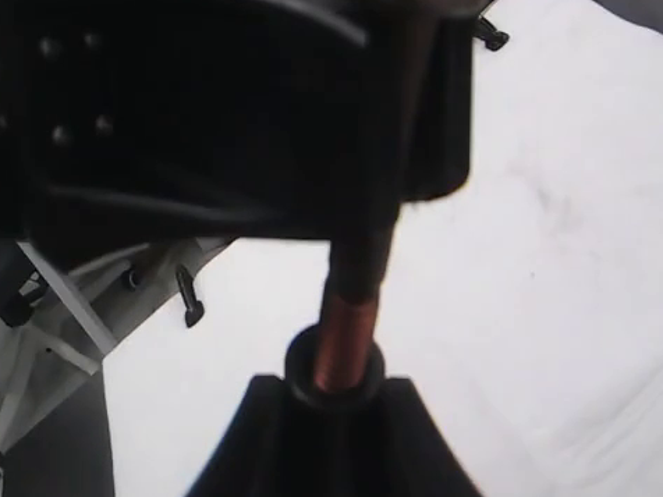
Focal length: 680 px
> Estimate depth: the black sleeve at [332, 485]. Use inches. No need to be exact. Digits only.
4
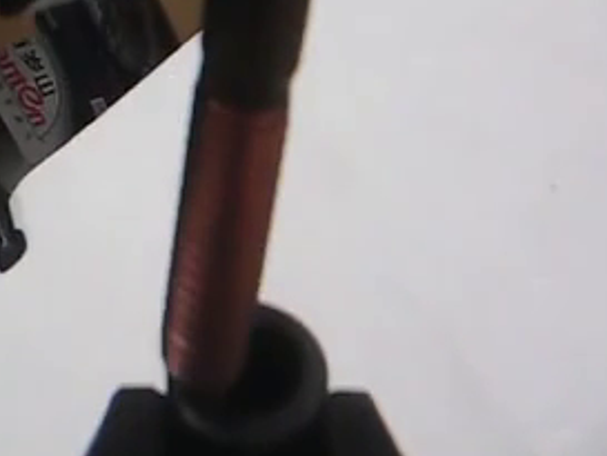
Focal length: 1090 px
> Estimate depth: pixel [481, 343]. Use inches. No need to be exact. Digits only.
15
